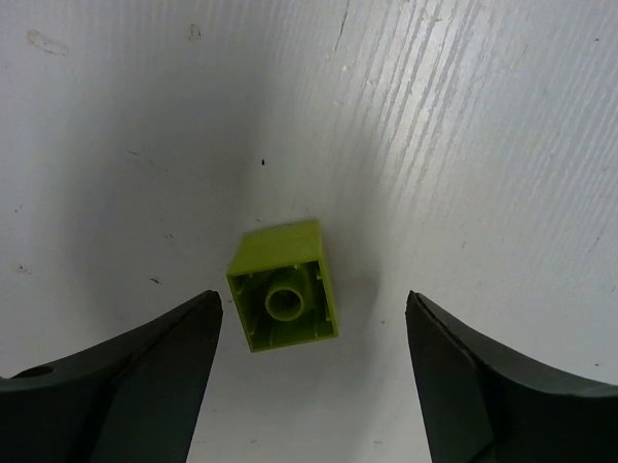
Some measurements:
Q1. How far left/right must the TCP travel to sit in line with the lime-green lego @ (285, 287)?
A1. 0.8 centimeters left.

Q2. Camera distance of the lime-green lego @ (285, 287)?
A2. 13.3 centimeters.

